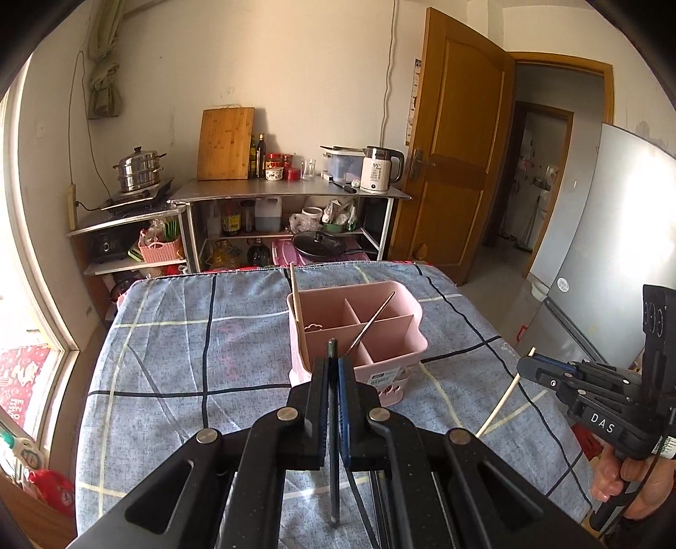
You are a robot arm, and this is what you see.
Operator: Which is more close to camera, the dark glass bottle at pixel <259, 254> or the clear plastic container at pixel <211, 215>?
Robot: the clear plastic container
